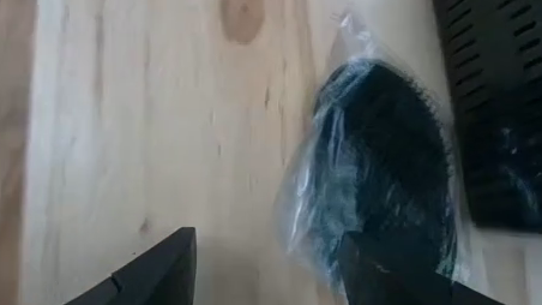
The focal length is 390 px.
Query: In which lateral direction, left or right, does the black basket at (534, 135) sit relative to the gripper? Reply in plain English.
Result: It's right for the black basket.
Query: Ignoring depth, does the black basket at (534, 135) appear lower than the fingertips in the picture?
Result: No.
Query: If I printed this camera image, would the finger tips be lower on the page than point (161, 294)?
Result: No.
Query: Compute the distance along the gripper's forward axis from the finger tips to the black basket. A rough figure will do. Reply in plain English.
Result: 0.04 m in the pointing direction.
